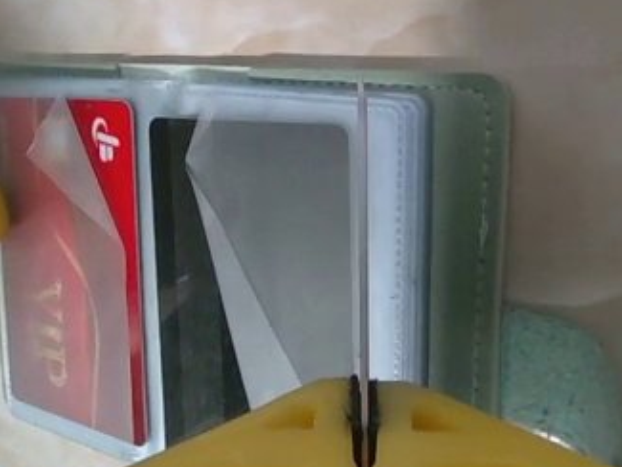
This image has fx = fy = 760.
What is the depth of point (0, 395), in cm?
23.7
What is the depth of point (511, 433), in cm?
7.5
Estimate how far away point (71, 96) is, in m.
0.185
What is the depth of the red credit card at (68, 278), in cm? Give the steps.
Actual size ≈ 8.8 cm
Edges: (62, 100), (74, 421)
Apparent size = √((74 - 62)² + (421 - 100)²) = 321 px
Depth = focal length · actual size / apparent size = 760 · 8.8 / 321 = 20.8 cm
